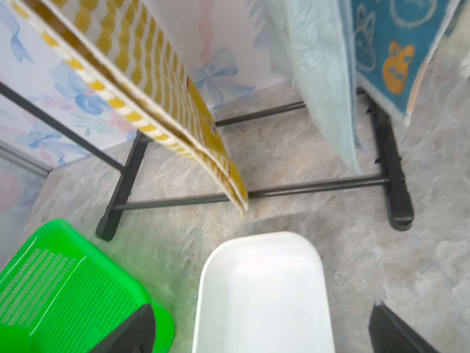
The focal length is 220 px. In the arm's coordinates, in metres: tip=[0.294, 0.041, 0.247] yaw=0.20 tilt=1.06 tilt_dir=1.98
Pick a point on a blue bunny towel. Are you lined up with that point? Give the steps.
Blue bunny towel: at (403, 17)
Going straight down, the gripper lands at: (328, 332)
Offset right in the image ≈ 0.113 m
Offset up in the image ≈ 0.217 m
Image right, in the arm's axes = (cos(yaw), sin(yaw)) = (cos(0.20), sin(0.20)) = (0.980, 0.199)
Image up, in the arm's axes = (-sin(yaw), cos(yaw)) = (-0.199, 0.980)
Move = offset right · image right + offset up · image up = 0.113 · (0.980, 0.199) + 0.217 · (-0.199, 0.980) = (0.068, 0.235) m
New position = tip + move = (0.294, 0.041) + (0.068, 0.235) = (0.362, 0.276) m
Length of the move = √(0.068² + 0.235²) = 0.245 m
Lined up (within 0.02 m)? 0.245 ≥ 0.02, so no
